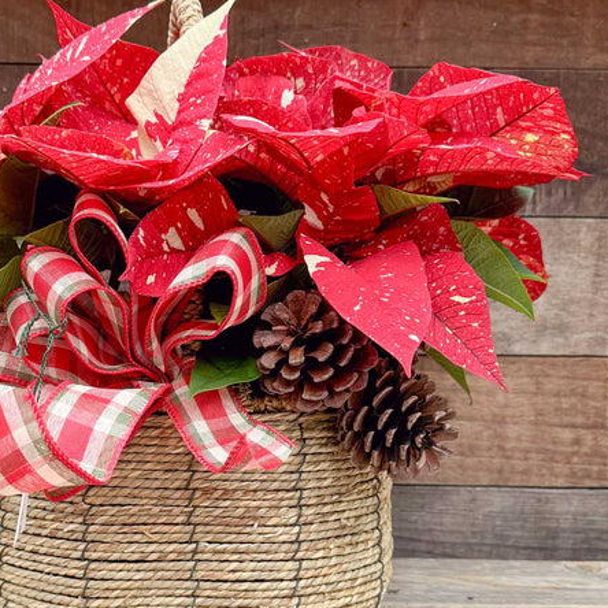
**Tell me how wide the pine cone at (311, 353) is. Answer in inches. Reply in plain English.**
The width across the pine cone at (311, 353) works out to 2.8 inches.

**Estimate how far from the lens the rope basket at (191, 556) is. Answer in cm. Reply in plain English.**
In this image, the depth of the rope basket at (191, 556) is roughly 85.1 centimeters.

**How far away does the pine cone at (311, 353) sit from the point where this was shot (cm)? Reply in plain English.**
The depth of the pine cone at (311, 353) is 80.2 centimeters.

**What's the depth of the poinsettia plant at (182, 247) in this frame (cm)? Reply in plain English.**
The depth of the poinsettia plant at (182, 247) is 80.7 centimeters.

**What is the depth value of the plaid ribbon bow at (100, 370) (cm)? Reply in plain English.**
The camera sees the plaid ribbon bow at (100, 370) at a depth of 81.6 centimeters.

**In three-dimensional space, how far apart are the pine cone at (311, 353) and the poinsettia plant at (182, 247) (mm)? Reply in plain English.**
A string stretched from the pine cone at (311, 353) to the poinsettia plant at (182, 247) would measure 96 millimeters.

